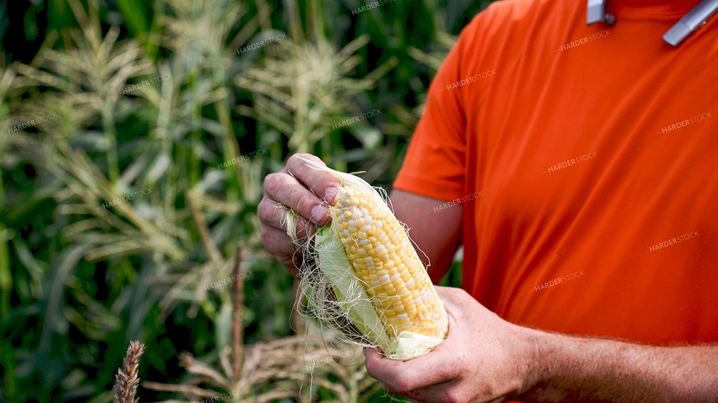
Input: From this vantage point, how far off is the surface at (499, 336)? Answer in a sentence.
Output: By my estimate, the surface at (499, 336) is 60.9cm from the camera.
Input: From this vantage point, how far off is the ear of corn at (371, 276)? Answer in a sentence.
Output: By my estimate, the ear of corn at (371, 276) is 59.1cm from the camera.
Input: From this vantage point, how far off is the surface at (713, 269)? Answer in a sentence.
Output: By my estimate, the surface at (713, 269) is 62.3cm from the camera.
Input: From this vantage point, how far off is the surface at (301, 234)? Answer in a sentence.
Output: By my estimate, the surface at (301, 234) is 64.6cm from the camera.
Input: From this vantage point, how far off is the surface at (671, 148)? Answer in a sentence.
Output: By my estimate, the surface at (671, 148) is 63.9cm from the camera.
Input: Measure the straight-line distance from the ear of corn at (371, 276) to the surface at (301, 234). Answer in a sentence.
Output: As the crow flies, the ear of corn at (371, 276) to the surface at (301, 234) is 8.6cm.
